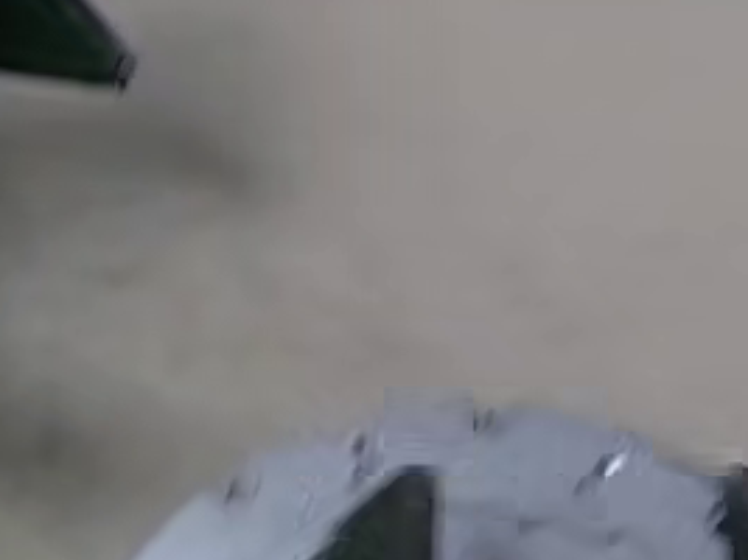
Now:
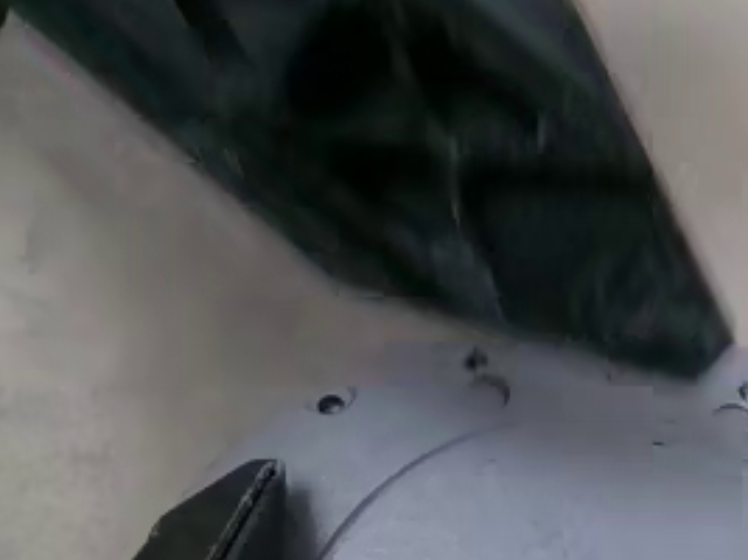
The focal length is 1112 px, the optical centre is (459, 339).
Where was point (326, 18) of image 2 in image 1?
moved
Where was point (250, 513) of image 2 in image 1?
on the gripper
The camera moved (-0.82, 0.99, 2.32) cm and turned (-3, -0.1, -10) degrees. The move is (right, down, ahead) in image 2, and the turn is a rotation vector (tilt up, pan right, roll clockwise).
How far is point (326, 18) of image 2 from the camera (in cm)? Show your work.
Same point in image 1: it moved, so can't triangulate
Estimated depth ~ 8.0 cm
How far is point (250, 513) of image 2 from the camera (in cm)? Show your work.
Same point in image 1: it moves with the camera, so can't triangulate
Estimated depth ~ 9.4 cm
